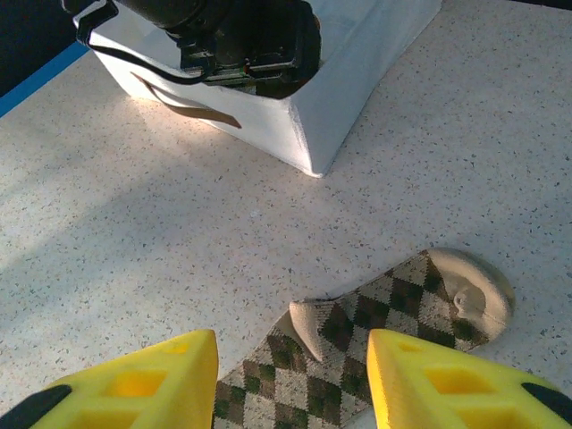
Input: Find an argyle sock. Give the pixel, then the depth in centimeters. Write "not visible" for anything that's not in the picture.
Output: (375, 322), 26.7 cm
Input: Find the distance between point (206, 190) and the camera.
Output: The z-distance from the camera to point (206, 190) is 37.6 cm.
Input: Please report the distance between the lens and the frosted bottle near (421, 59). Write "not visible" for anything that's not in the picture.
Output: not visible
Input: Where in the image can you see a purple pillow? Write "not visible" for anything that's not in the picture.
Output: not visible
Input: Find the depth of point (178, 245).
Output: Relative to the camera, point (178, 245) sits at a depth of 34.8 cm.
